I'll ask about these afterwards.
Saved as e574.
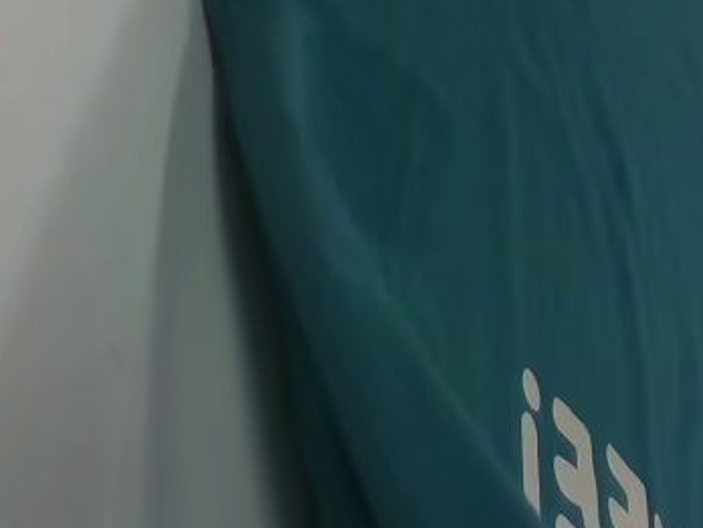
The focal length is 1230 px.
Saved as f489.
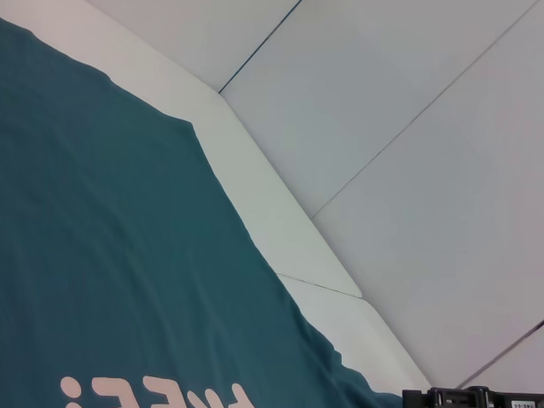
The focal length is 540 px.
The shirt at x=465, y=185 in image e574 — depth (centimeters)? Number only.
38.0

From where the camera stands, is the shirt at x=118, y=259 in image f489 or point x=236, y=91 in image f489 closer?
shirt at x=118, y=259 in image f489

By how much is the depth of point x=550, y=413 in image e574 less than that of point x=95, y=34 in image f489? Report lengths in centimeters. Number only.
43.3

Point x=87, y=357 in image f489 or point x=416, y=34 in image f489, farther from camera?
point x=416, y=34 in image f489

